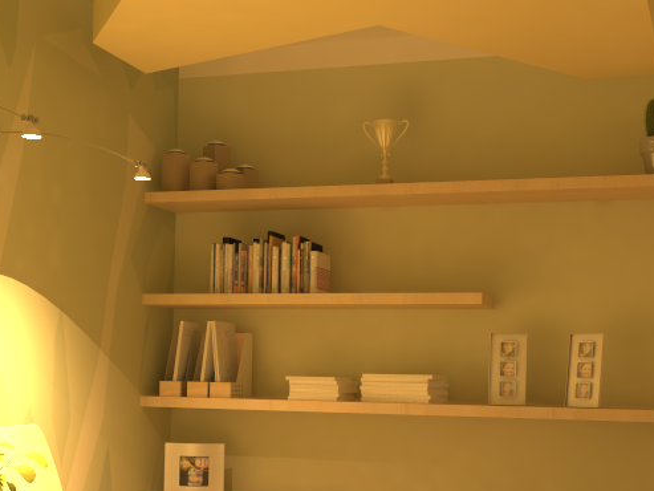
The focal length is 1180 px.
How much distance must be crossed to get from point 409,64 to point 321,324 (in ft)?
3.52

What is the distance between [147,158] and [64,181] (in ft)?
2.24

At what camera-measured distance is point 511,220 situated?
177 inches

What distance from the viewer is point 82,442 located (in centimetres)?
409

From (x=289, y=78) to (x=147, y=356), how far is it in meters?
1.26

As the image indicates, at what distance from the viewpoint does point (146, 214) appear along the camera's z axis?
464 cm

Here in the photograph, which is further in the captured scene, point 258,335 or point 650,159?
point 258,335

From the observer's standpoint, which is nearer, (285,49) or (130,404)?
(130,404)

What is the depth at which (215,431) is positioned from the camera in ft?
15.6

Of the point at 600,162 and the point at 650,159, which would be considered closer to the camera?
the point at 650,159

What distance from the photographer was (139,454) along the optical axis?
4525 mm

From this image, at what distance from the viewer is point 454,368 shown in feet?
14.8

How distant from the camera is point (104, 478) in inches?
167

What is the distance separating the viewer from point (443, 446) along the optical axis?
14.7 feet

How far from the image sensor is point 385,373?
4580 millimetres

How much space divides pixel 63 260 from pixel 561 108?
1931 millimetres

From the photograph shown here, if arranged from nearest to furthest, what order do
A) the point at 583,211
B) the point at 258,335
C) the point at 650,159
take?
1. the point at 650,159
2. the point at 583,211
3. the point at 258,335

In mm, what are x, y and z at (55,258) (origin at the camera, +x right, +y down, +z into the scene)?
(-918, 42, 3945)

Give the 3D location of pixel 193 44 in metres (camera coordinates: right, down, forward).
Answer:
(-0.44, -0.66, 3.94)

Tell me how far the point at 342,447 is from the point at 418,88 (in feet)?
4.71

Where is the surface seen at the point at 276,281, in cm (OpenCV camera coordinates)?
(-19, 14, 449)

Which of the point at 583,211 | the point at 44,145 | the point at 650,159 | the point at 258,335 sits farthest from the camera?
the point at 258,335

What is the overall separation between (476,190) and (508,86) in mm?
534
